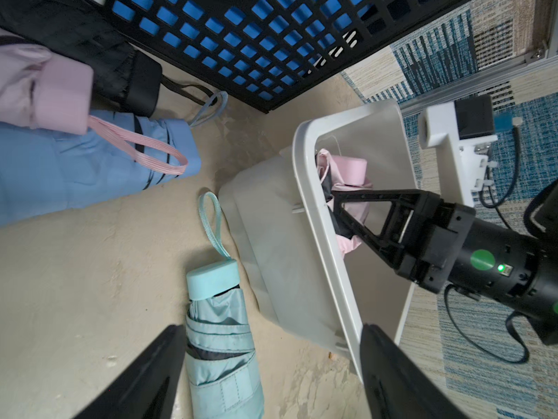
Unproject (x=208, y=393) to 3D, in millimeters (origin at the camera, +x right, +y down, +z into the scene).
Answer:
(-62, 151, 208)

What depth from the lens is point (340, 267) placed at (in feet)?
0.559

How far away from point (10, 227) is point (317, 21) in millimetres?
279

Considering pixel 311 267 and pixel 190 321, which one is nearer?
pixel 311 267

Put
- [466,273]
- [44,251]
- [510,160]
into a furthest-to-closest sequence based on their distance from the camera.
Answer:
[510,160]
[466,273]
[44,251]

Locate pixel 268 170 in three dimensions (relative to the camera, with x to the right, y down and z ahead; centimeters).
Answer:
(-0.9, -3.1, 19.4)

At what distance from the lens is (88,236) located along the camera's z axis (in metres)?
0.179

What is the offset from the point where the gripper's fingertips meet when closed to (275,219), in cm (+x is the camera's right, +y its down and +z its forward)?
(-0.2, -4.1, 10.9)

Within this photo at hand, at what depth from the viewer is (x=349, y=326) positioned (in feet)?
0.608

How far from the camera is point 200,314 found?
216 millimetres

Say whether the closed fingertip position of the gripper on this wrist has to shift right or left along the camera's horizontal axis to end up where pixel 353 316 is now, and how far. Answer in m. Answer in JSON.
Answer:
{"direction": "right", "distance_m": 0.057}

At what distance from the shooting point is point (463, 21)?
488 millimetres

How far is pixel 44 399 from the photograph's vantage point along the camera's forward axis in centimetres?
15.3

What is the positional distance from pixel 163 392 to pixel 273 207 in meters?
0.144

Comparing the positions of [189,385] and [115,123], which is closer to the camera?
[115,123]

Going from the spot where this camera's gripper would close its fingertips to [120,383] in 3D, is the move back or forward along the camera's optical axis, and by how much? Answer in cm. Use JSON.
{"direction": "back", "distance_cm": 3.7}

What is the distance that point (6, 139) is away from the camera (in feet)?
0.406

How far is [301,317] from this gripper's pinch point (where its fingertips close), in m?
0.141

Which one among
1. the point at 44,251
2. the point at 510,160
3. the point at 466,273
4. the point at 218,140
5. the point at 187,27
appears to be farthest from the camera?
the point at 510,160

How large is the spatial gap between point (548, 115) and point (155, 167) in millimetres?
787

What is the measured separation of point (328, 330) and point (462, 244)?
0.400 feet

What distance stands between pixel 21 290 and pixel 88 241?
44mm

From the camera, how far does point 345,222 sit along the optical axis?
0.227m

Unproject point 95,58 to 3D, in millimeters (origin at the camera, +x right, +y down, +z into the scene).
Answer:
(-134, -103, 165)

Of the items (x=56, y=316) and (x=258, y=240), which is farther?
(x=258, y=240)

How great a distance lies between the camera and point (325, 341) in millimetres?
213

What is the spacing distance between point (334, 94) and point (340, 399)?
562 mm
